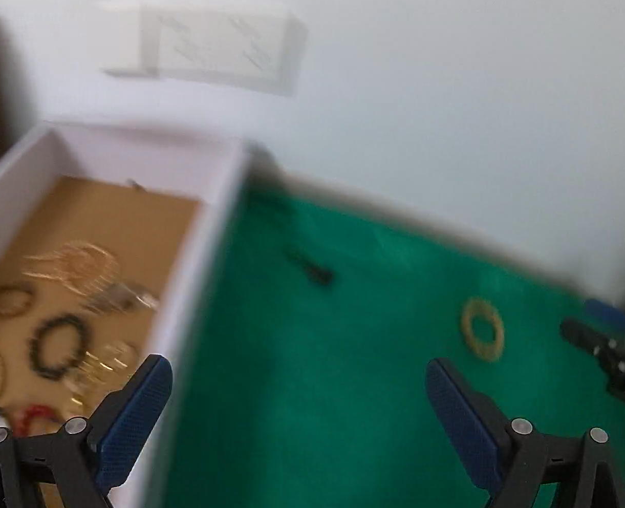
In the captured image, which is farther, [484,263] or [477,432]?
[484,263]

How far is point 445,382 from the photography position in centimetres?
9.2

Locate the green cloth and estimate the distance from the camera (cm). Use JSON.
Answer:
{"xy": [325, 392], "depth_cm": 28.9}

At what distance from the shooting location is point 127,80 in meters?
0.32

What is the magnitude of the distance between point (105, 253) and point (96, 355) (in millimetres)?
125

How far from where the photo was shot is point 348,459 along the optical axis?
25.1 centimetres

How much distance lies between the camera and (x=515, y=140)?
33.5 cm

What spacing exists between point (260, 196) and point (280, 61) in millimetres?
184

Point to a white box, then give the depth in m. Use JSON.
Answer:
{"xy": [218, 218], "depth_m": 0.264}

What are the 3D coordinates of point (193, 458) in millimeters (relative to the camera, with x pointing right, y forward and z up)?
(-99, 214, -173)

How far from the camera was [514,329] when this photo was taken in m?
0.42

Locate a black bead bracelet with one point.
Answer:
(57, 348)

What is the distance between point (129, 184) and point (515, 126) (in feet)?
1.71

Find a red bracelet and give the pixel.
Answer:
[35,412]

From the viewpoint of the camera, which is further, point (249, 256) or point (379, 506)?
point (249, 256)

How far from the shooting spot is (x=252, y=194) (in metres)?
0.42

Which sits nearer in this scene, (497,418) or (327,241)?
(497,418)

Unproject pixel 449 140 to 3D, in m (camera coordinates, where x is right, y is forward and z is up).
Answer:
(0.172, 0.355, 0.143)

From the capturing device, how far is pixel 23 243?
0.28 meters

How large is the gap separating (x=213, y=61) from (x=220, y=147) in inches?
4.20

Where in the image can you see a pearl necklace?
(80,264)

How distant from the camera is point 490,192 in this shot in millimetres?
402
